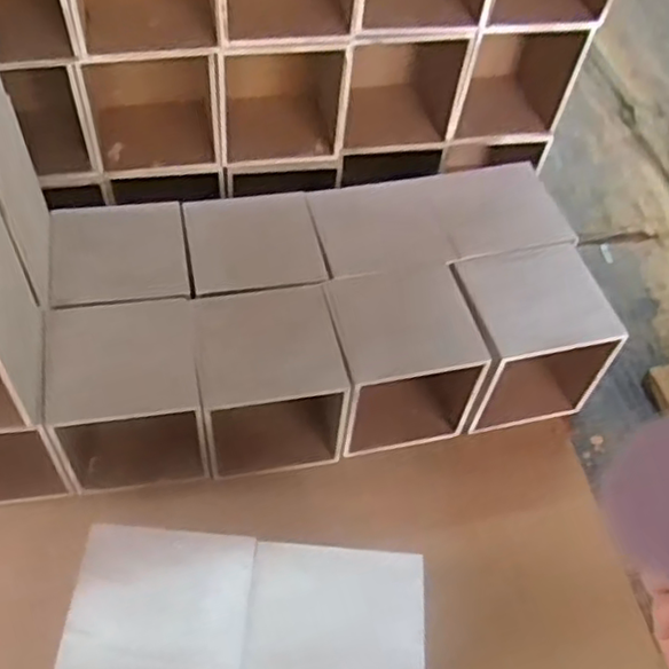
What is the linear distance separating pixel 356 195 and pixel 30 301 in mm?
306

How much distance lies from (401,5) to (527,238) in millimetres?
250

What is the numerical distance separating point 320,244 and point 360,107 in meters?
0.221

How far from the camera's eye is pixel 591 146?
3.193 feet

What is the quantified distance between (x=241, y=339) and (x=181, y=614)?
22.7 centimetres

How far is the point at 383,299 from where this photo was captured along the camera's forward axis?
60.5 cm

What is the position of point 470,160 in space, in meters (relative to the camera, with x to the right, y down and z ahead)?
(0.155, -0.193, 0.876)

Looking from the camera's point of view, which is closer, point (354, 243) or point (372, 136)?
point (354, 243)

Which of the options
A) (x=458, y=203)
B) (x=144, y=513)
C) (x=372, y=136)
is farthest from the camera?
(x=372, y=136)

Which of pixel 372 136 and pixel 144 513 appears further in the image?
pixel 372 136

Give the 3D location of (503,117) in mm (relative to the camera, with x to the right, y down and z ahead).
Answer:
(180, -227, 829)

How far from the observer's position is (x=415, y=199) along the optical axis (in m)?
0.673

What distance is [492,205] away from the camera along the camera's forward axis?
677 mm

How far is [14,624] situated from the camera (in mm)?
527

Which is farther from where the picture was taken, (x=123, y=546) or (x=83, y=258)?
(x=83, y=258)

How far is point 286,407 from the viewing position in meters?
0.618

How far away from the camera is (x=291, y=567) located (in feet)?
1.463

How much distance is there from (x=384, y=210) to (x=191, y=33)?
21.1 cm

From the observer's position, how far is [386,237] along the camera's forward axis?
64.5 cm

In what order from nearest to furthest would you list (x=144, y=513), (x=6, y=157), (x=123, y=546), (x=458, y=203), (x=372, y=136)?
(x=123, y=546), (x=6, y=157), (x=144, y=513), (x=458, y=203), (x=372, y=136)

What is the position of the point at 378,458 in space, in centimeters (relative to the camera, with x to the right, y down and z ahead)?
(4.0, 11.3, 63.6)

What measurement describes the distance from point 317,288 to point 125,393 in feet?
0.594

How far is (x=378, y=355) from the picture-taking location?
0.571m
